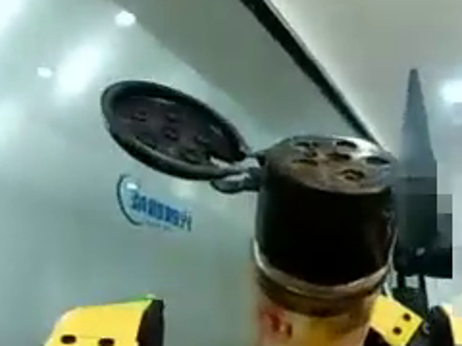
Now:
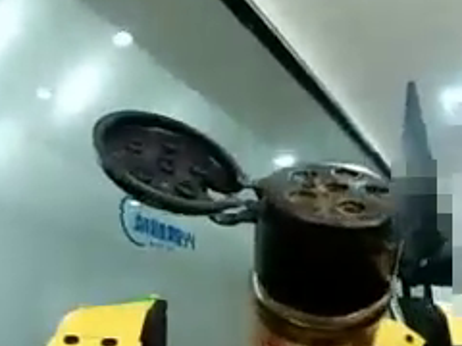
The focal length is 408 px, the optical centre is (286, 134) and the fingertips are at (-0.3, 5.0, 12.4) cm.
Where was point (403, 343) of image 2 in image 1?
[400, 321]
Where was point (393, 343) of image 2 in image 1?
[391, 321]
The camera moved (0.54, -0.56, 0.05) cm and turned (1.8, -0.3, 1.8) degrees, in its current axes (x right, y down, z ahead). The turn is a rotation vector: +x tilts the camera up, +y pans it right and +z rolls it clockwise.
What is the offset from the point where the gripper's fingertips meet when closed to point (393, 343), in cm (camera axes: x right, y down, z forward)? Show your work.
Match in image 1: (391, 321)
Lens distortion: too large to triangulate
Depth ≈ 13.5 cm
Right of the camera ≈ 4.0 cm
Down from the camera ≈ 7.9 cm
From the fingertips = (right, down, depth) − fingertips = (4.0, 7.9, 13.5) − (-0.3, 5.0, 12.4) = (4.3, 2.9, 1.1) cm
Is that point where the fingertips would close? no
